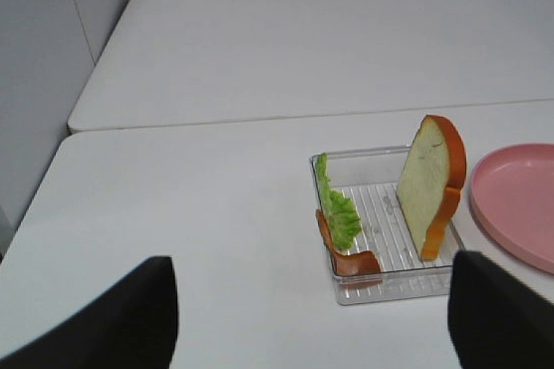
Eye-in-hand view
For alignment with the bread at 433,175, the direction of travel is right.
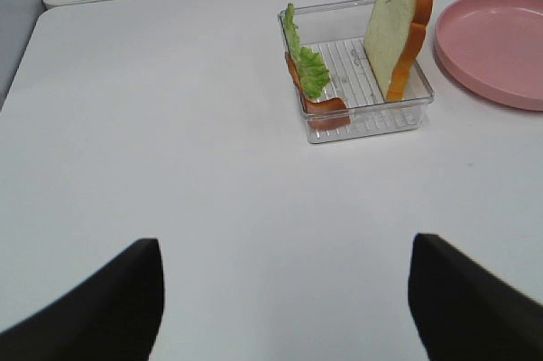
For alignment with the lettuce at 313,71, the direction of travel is right.
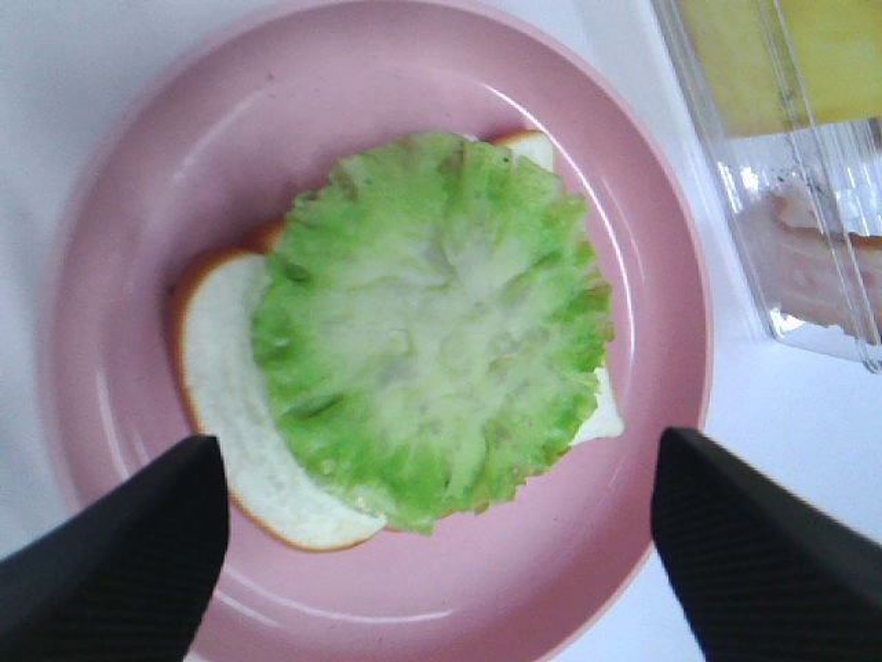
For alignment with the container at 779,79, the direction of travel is right.
